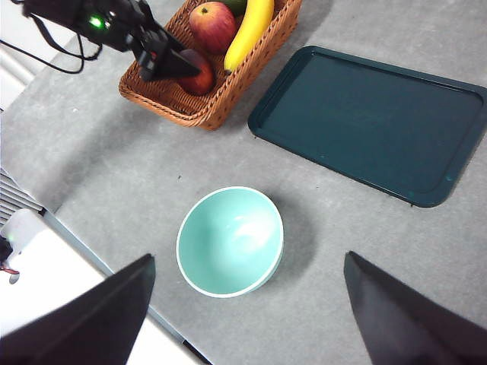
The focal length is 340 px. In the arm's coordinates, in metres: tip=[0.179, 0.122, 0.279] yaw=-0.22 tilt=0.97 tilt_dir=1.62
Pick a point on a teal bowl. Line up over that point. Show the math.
Teal bowl: at (229, 246)
Going straight down, the gripper lands at: (344, 344)
Error right in the picture ≈ -0.117 m
Error up in the picture ≈ 0.107 m
Picture right, in the arm's axes = (cos(yaw), sin(yaw)) = (cos(-0.22), sin(-0.22)) = (0.976, -0.218)
Picture up, in the arm's axes = (-sin(yaw), cos(yaw)) = (0.218, 0.976)
Move = error right · picture right + error up · picture up = -0.117 · (0.976, -0.218) + 0.107 · (0.218, 0.976) = (-0.091, 0.130) m
New position = tip + move = (0.179, 0.122) + (-0.091, 0.130) = (0.088, 0.252) m
Length of the move = √((-0.091)² + 0.130²) = 0.159 m
Already lined up (within 0.02 m)? 0.159 ≥ 0.02, so no
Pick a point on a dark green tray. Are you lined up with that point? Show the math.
Dark green tray: at (399, 129)
Going straight down, the gripper lands at: (344, 344)
Error right in the picture ≈ 0.097 m
Error up in the picture ≈ 0.222 m
Picture right, in the arm's axes = (cos(yaw), sin(yaw)) = (cos(-0.22), sin(-0.22)) = (0.976, -0.218)
Picture up, in the arm's axes = (-sin(yaw), cos(yaw)) = (0.218, 0.976)
Move = error right · picture right + error up · picture up = 0.097 · (0.976, -0.218) + 0.222 · (0.218, 0.976) = (0.143, 0.196) m
New position = tip + move = (0.179, 0.122) + (0.143, 0.196) = (0.322, 0.318) m
Length of the move = √(0.143² + 0.196²) = 0.243 m
Lined up (within 0.02 m)? 0.243 ≥ 0.02, so no
